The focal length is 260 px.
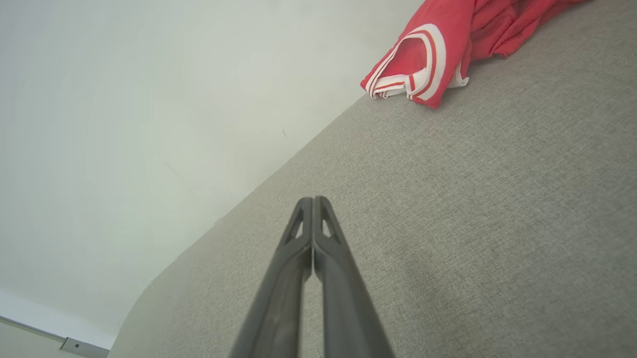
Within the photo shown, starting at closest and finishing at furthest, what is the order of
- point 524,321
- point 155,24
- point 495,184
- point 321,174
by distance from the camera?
point 524,321
point 495,184
point 321,174
point 155,24

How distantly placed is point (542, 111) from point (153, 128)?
69.4 centimetres

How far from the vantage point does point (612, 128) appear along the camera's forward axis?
0.474 ft

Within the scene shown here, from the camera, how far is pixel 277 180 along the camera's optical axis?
434 millimetres

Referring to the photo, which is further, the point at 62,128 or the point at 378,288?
the point at 62,128

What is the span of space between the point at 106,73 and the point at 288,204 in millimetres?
530

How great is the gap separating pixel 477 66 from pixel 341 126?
0.630 feet

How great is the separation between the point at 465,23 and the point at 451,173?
0.14 m

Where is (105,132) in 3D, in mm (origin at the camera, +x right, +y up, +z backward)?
(-497, 108, -610)

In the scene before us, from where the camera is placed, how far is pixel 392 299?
16.6cm

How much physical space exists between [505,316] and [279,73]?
0.57 metres

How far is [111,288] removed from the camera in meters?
0.83

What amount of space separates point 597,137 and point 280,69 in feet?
1.75

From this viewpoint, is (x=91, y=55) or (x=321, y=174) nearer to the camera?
(x=321, y=174)

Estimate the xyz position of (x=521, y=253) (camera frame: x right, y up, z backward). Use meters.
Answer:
(0.111, -0.041, -0.136)

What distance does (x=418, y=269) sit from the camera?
0.547 feet

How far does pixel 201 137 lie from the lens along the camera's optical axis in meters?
0.63

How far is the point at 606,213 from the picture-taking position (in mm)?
123

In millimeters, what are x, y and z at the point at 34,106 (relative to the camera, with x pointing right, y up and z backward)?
(-640, 163, -573)

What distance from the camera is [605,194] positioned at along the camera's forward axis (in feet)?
0.42

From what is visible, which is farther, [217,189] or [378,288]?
[217,189]

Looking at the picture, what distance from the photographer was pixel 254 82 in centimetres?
58.3

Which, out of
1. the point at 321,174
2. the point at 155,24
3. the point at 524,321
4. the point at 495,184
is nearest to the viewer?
the point at 524,321
